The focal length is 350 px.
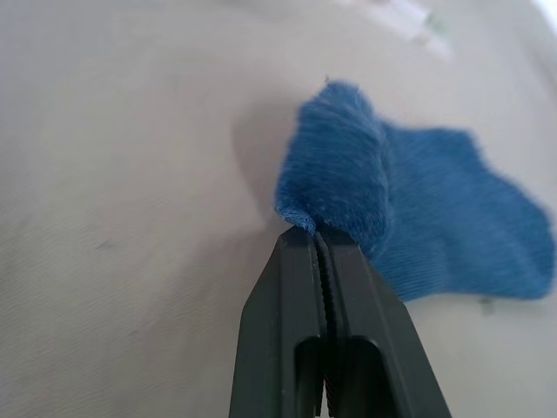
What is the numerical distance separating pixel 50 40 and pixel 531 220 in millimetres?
217

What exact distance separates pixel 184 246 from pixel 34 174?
0.130 ft

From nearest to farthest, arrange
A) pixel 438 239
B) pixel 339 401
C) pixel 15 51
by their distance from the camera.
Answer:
pixel 339 401 → pixel 15 51 → pixel 438 239

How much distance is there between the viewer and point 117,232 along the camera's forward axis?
0.085 meters

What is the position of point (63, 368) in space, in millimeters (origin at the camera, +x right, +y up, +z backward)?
(-43, -32, -68)

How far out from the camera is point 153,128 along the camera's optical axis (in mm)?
103

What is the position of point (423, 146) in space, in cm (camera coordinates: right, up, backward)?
(7.0, 3.0, -16.5)

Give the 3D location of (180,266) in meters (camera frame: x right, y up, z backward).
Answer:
(-0.025, -0.015, -0.089)

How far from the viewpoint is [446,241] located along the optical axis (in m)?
0.142

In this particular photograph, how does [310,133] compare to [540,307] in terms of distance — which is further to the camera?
[540,307]

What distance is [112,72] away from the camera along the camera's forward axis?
106 millimetres

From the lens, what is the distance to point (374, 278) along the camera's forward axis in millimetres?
72

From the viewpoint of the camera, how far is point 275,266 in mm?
78

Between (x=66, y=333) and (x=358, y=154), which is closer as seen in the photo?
(x=66, y=333)

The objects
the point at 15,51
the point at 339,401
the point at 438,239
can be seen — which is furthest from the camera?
the point at 438,239

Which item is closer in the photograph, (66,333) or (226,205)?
(66,333)

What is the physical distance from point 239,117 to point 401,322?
0.287 ft

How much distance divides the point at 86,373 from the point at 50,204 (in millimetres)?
39

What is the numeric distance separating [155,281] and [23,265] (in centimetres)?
2.7

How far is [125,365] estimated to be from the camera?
0.240 feet

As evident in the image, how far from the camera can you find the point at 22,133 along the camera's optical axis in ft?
0.276

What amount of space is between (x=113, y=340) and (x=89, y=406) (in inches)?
0.50

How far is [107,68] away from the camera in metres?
0.105
